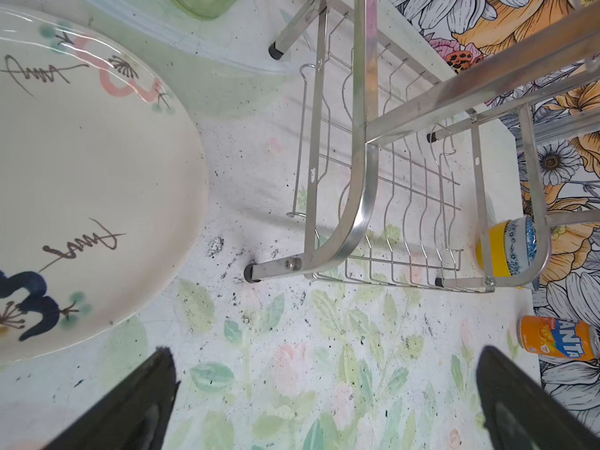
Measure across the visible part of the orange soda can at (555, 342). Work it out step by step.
Physical size ≈ 6.6 cm
Edges: (554, 357), (559, 319)
Size in pixels = √((559 - 554)² + (357 - 319)²) = 38 px
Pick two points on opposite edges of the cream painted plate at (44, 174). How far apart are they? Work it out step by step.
Physical size ≈ 19.6 cm
Edges: (54, 16), (54, 350)
Size in pixels = 350 - 16 = 334 px
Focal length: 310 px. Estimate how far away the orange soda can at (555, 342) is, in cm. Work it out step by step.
Depth = focal length · physical size / size in pixels = 310 · 6.6 / 38 = 53.8 cm
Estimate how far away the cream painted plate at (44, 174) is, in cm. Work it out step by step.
Depth = focal length · physical size / size in pixels = 310 · 19.6 / 334 = 18.2 cm
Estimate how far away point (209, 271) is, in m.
0.26
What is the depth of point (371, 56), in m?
0.20
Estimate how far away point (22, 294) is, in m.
0.18
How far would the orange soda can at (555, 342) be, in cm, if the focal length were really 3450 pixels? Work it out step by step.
Depth = focal length · physical size / size in pixels = 3450 · 6.6 / 38 = 599.2 cm
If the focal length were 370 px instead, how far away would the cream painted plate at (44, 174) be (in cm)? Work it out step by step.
Depth = focal length · physical size / size in pixels = 370 · 19.6 / 334 = 21.7 cm
